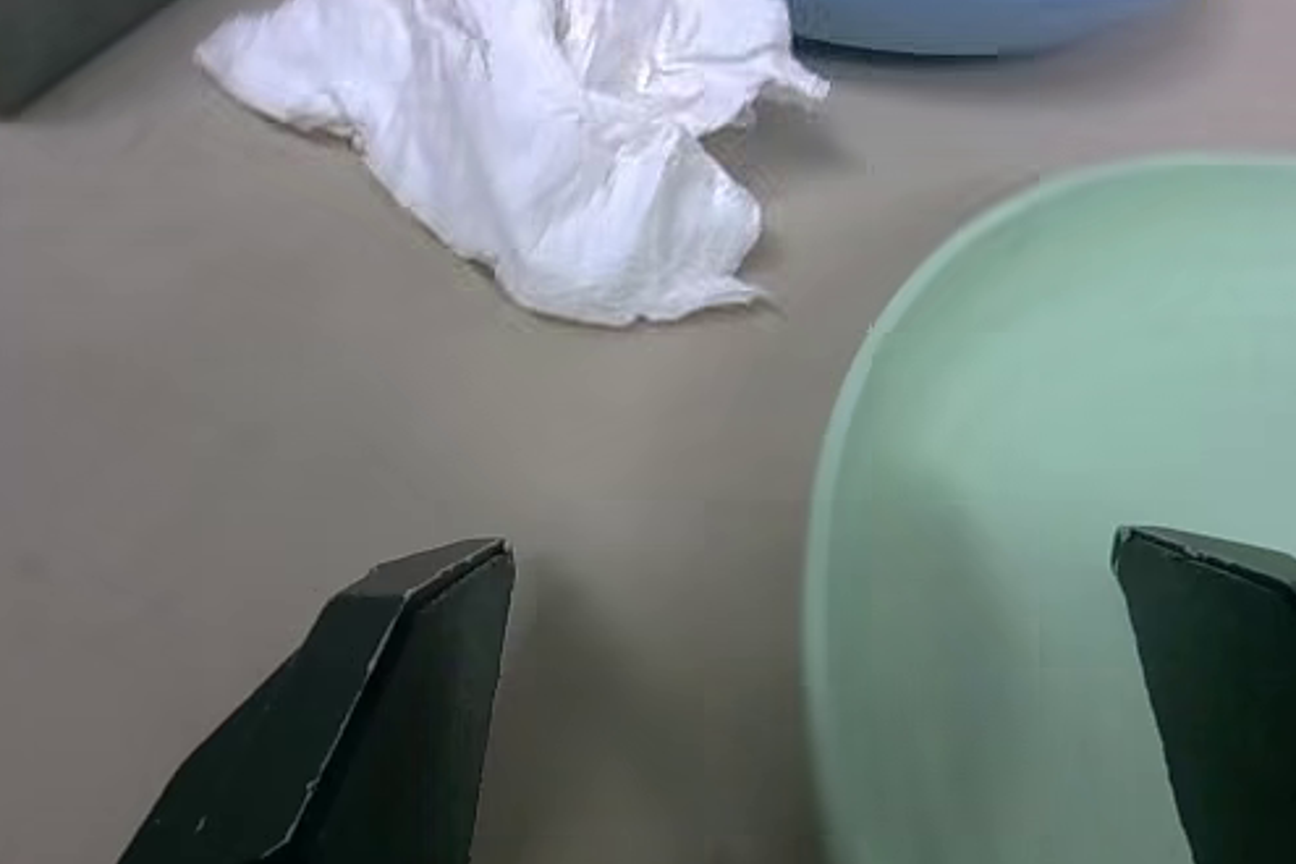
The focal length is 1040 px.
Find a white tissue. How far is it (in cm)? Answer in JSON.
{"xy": [532, 111], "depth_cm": 13.5}
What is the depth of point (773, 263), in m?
0.159
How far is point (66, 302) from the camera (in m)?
0.130
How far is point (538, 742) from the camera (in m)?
0.106
